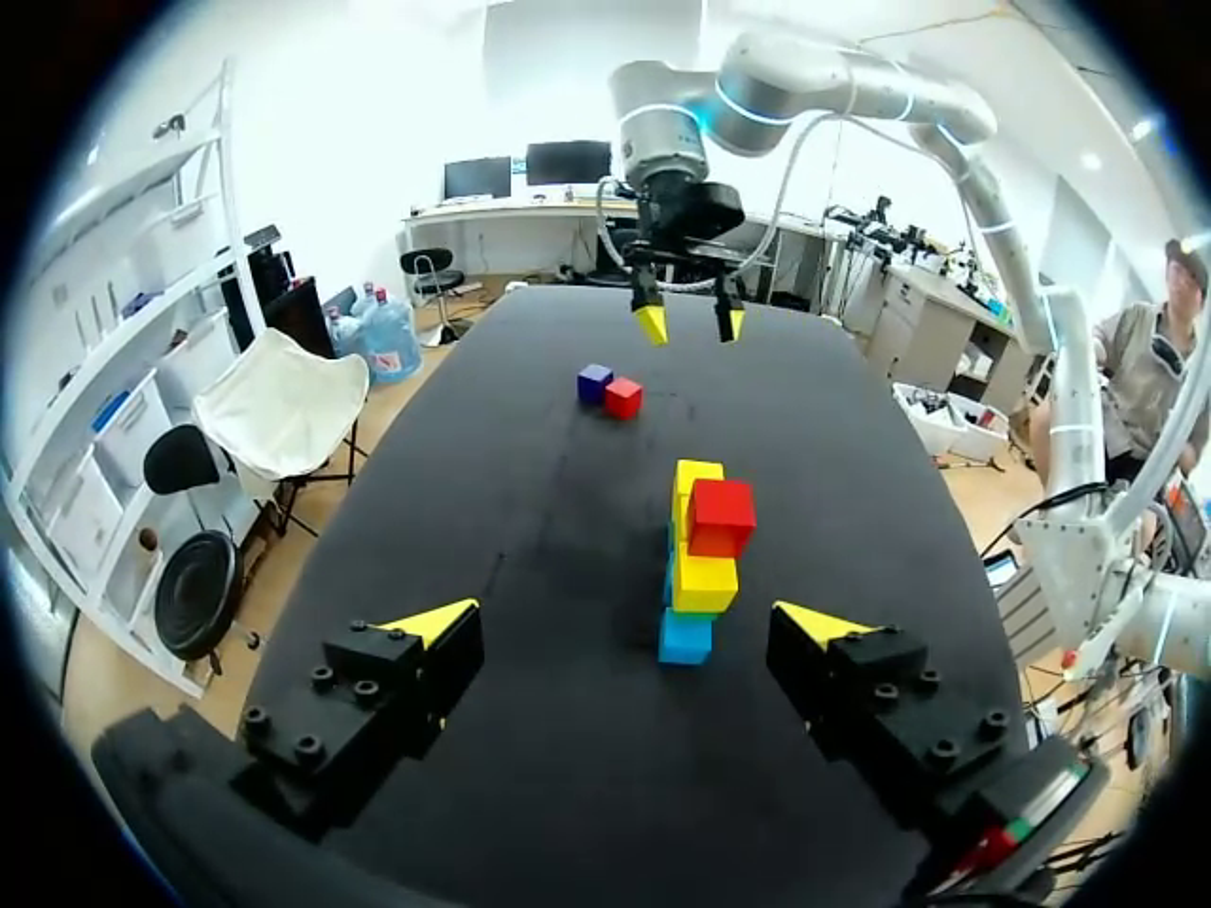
Question: Using top-left origin pixel coordinates, which of the purple cube at (595, 377) or the yellow cube at (704, 581) has the minimum vertical coordinate?
Answer: the purple cube

Question: Which direction should the yellow cube at (704, 581) be pushed, away from the camera or toward the camera, so it ends up the same distance from the lens as the purple cube at (595, 377)?
Answer: away from the camera

